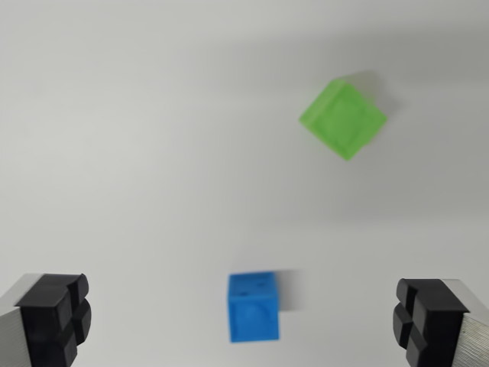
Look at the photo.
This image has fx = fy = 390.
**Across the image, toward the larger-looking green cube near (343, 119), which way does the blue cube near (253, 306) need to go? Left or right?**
Right.

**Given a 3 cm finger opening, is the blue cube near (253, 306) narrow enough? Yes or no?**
No.

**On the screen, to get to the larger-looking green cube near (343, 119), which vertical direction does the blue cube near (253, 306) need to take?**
Up.

